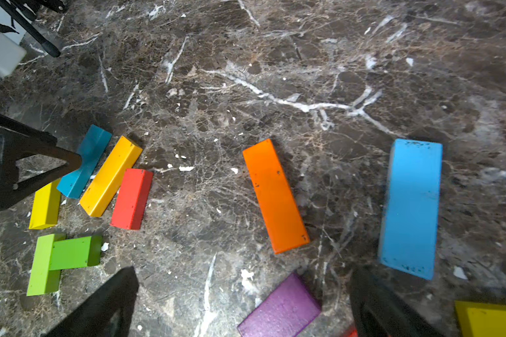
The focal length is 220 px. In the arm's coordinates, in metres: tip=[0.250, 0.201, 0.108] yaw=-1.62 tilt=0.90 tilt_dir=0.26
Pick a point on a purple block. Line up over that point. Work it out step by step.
Purple block: at (281, 311)
Spot straight below the gripper: (283, 263)
Gap right in the image: about -0.001 m
Gap up in the image: about -0.029 m
Image right, in the arm's axes = (cos(yaw), sin(yaw)) = (cos(-1.62), sin(-1.62)) = (-0.049, -0.999)
Image up, in the arm's axes = (-sin(yaw), cos(yaw)) = (0.999, -0.049)
Move = gap right * image right + gap up * image up = -0.001 * (-0.049, -0.999) + (-0.029) * (0.999, -0.049) = (-0.029, 0.002) m
New position = tip + move = (0.250, 0.201) + (-0.029, 0.002) = (0.221, 0.203) m
Distance to move = sqrt((-0.029)^2 + 0.002^2) = 0.029 m
Already lined up (within 0.02 m)? 0.029 >= 0.02, so no
